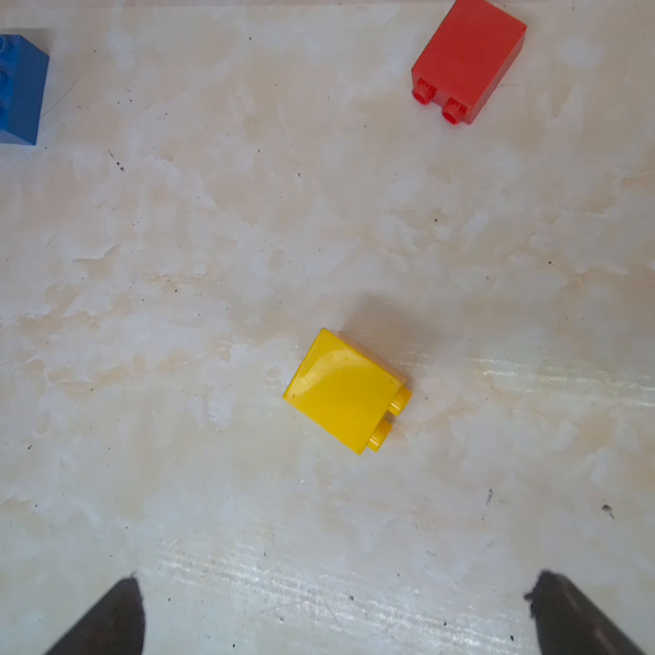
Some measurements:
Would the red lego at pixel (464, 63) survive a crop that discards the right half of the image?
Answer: no
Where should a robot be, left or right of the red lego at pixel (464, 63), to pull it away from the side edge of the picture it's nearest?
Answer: left
